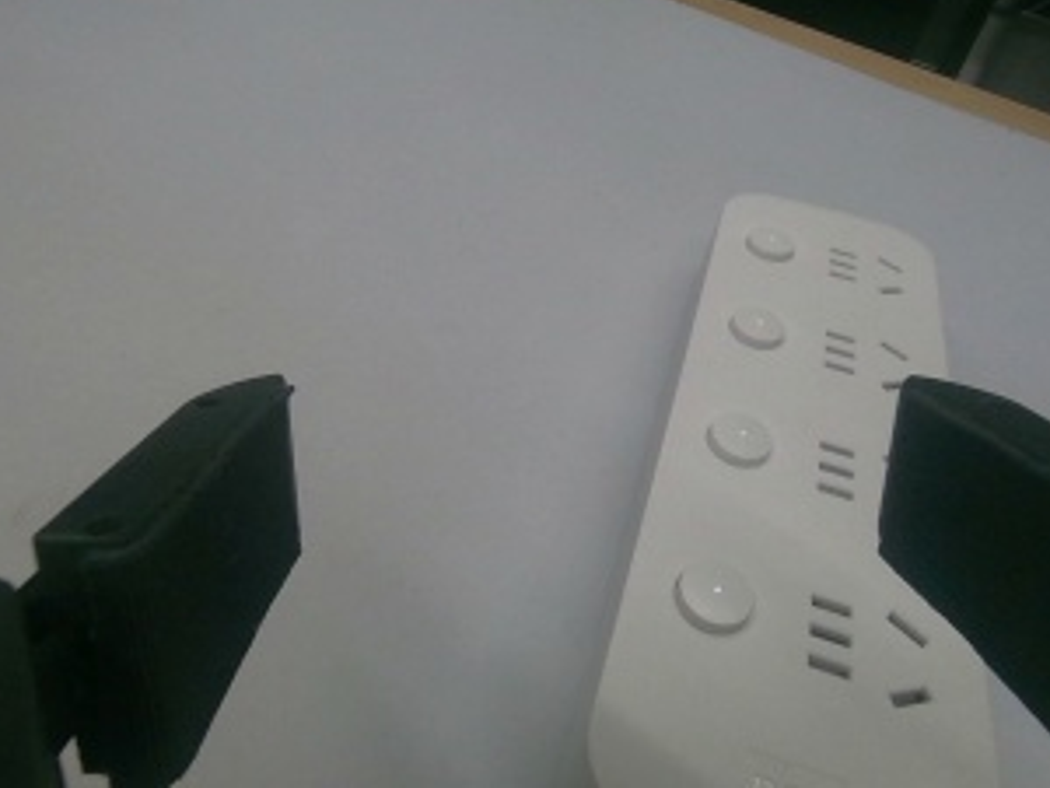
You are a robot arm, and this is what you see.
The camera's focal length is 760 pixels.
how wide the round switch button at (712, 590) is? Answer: around 0.014 m
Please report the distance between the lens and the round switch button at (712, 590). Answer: around 0.136 m
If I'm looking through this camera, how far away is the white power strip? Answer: around 0.126 m
